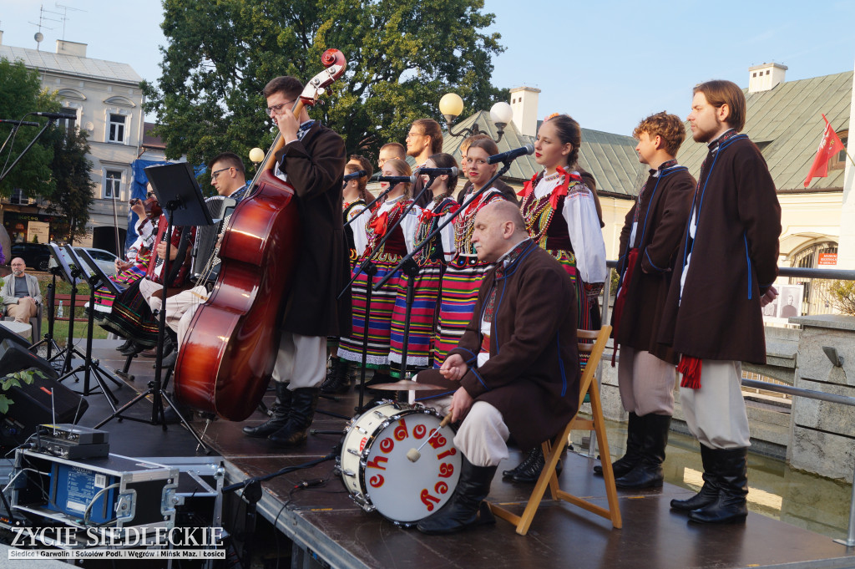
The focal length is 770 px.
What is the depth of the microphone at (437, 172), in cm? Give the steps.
Edges: (415, 171), (458, 172)
True span parallel to the image plane ≈ 25.5 cm
Span in the image = √((458 - 415)² + (172 - 171)²) = 43 px
Depth = focal length × true span / span in the image = 770 × 25.5 / 43 = 456.6 cm
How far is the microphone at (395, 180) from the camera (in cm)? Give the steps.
Edges: (377, 179), (415, 180)
True span parallel to the image plane ≈ 25.1 cm
Span in the image = √((415 - 377)² + (180 - 179)²) = 38 px
Depth = focal length × true span / span in the image = 770 × 25.1 / 38 = 508.6 cm
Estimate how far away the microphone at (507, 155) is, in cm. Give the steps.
Edges: (487, 162), (534, 149)
True span parallel to the image plane ≈ 26.6 cm
Span in the image = √((534 - 487)² + (162 - 149)²) = 49 px
Depth = focal length × true span / span in the image = 770 × 26.6 / 49 = 418.0 cm
